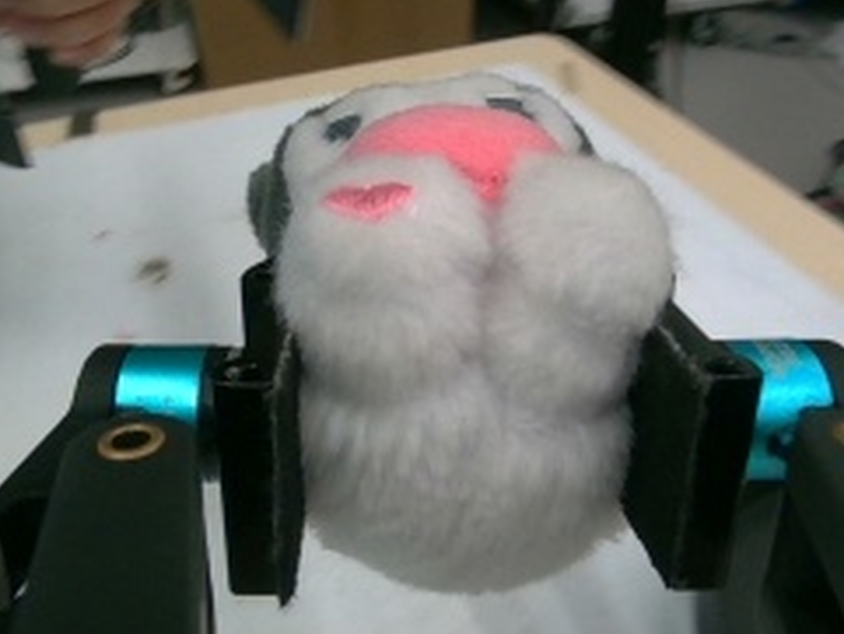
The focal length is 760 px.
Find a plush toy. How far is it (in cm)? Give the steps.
Pixel: (467, 243)
Endpoints: (301, 364), (666, 295)
Apparent size = sqrt((666 - 301)^2 + (364 - 295)^2) = 371 px
True size: about 3.9 cm
Depth = focal length * true size / apparent size = 760 * 3.9 / 371 = 8.0 cm
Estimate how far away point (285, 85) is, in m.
0.65
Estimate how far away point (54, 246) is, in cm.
45.5
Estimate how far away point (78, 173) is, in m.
0.52
